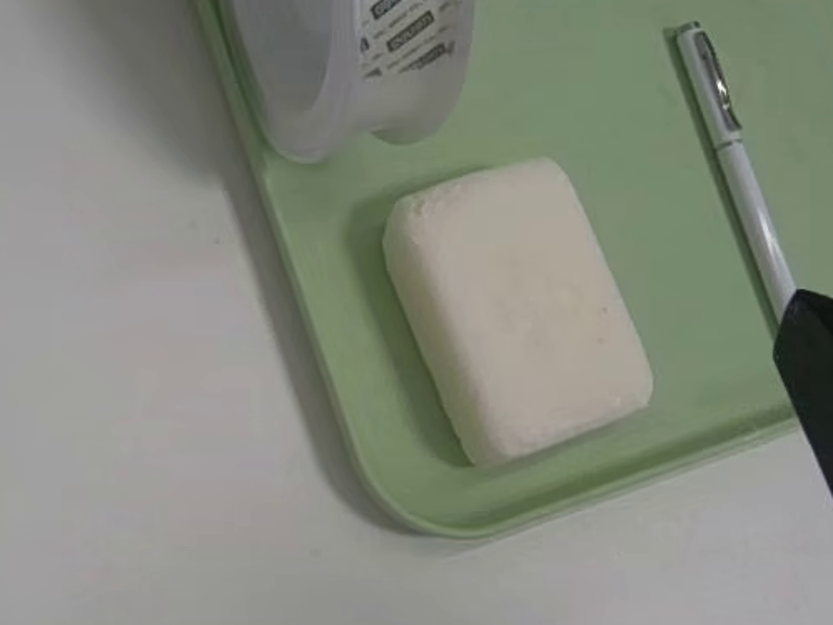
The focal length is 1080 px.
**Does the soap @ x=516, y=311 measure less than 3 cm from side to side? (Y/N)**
N

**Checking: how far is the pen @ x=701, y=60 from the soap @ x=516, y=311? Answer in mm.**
139

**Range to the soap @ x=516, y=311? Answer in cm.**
31.7

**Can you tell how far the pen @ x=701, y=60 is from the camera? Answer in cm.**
38.2

